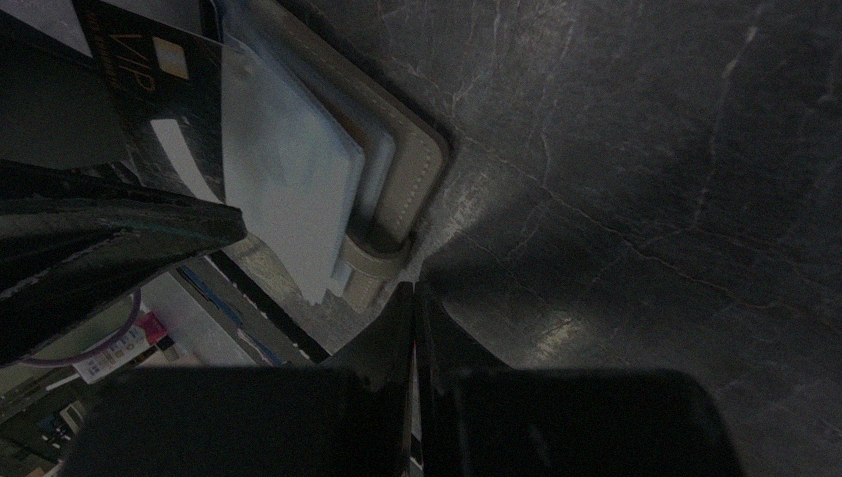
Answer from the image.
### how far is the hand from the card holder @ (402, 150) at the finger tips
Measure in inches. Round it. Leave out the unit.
2

